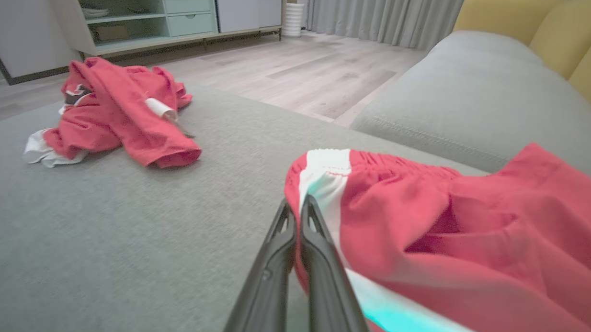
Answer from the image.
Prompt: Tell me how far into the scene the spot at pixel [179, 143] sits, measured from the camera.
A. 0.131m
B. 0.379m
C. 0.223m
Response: C

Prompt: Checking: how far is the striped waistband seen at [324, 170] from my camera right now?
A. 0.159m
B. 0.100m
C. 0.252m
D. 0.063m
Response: B

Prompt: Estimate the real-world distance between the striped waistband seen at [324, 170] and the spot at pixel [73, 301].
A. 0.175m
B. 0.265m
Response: A

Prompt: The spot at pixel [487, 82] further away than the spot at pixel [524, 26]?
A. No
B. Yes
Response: A

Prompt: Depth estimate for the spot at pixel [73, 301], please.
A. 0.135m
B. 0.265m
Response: A

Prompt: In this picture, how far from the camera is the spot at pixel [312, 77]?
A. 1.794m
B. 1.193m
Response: A

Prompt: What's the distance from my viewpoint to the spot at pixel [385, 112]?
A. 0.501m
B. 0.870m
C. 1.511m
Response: A

